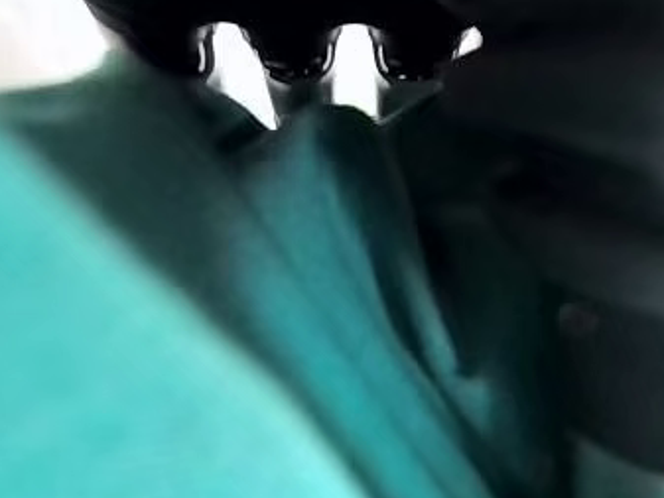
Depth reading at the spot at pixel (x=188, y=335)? 72 millimeters
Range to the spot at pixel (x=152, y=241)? 77 millimeters
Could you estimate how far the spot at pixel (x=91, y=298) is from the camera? 71 millimeters
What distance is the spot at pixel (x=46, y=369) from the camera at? 67 millimeters
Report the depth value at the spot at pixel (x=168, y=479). 64 millimeters
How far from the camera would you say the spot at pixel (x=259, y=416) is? 68 millimeters
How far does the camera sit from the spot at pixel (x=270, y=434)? 68 millimeters
